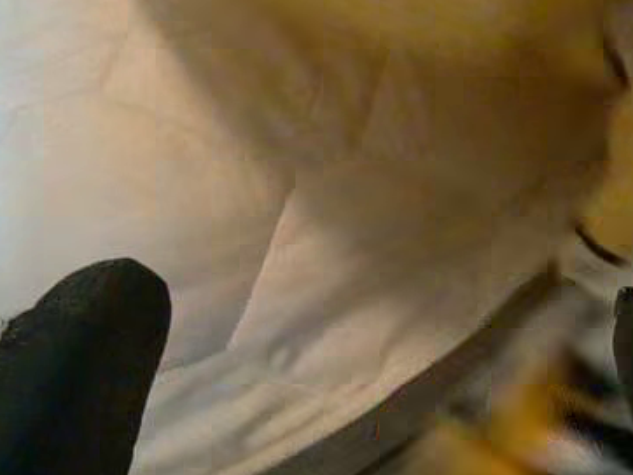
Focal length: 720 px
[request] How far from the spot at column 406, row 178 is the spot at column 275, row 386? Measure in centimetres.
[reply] Close to 11 centimetres.
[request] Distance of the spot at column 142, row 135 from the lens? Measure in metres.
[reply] Close to 0.31 metres.
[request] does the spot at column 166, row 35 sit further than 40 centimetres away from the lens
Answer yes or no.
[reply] no
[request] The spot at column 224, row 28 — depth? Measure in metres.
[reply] It's about 0.33 metres away.
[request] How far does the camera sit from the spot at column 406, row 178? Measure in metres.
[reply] The depth is 0.34 metres.
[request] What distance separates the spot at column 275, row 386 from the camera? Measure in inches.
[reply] The camera is 13 inches from the spot at column 275, row 386.
